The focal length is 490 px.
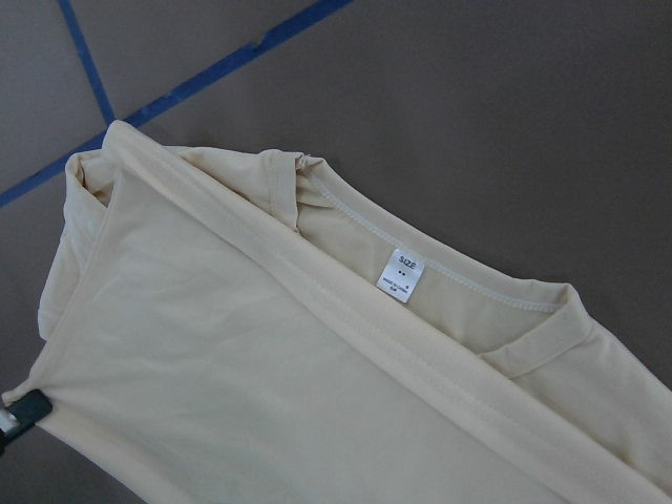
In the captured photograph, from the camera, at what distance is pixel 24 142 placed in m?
0.38

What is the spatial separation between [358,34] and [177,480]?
32.4 centimetres

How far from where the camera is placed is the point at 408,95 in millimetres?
264

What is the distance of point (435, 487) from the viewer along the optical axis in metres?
0.28

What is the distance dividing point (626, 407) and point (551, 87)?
6.49 inches

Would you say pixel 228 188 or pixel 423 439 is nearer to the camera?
pixel 423 439

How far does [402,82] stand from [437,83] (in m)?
0.02

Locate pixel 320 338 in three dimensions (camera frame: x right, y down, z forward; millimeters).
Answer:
(-10, 54, 298)

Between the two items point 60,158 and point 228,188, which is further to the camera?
point 60,158

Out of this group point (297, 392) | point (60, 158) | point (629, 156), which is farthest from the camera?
point (60, 158)

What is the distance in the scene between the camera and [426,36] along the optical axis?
0.26 m

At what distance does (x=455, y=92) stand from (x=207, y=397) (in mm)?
254

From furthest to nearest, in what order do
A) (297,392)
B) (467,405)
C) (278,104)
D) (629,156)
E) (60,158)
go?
(60,158) → (297,392) → (278,104) → (467,405) → (629,156)

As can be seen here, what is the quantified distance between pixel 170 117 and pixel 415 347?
215 mm

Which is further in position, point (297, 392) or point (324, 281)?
point (297, 392)

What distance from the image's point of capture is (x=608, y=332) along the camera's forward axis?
0.25 m

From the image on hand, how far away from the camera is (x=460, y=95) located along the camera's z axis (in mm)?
255

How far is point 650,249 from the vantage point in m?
0.23

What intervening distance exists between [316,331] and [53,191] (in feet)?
0.79

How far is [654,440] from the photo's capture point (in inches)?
9.51

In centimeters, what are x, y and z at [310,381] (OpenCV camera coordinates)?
(-1.7, 8.3, 30.7)

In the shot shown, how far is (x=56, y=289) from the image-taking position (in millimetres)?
351

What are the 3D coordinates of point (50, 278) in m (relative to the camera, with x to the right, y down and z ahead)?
(-0.206, 0.020, 0.349)
